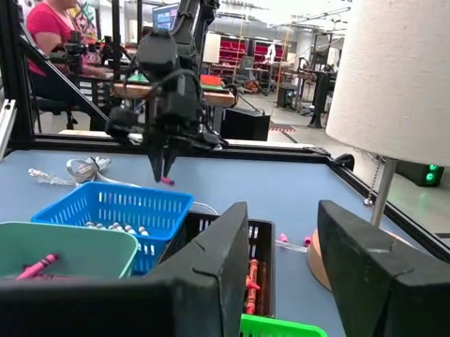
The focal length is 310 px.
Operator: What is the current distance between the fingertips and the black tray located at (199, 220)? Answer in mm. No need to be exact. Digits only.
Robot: 292
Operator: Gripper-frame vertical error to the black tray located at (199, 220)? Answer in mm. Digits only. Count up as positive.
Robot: -141
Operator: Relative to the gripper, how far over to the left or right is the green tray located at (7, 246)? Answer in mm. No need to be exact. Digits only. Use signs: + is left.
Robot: 260
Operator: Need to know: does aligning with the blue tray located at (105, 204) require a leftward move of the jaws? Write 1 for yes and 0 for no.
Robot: 1
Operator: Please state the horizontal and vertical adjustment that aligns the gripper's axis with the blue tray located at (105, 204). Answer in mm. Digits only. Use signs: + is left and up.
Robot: 220, -144
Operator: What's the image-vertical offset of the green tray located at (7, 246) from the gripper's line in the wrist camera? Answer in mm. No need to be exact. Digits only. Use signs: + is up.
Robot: -127
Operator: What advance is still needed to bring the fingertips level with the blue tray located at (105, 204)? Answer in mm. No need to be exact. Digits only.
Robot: 291
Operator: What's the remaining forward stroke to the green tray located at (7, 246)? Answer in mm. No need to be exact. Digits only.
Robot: 164
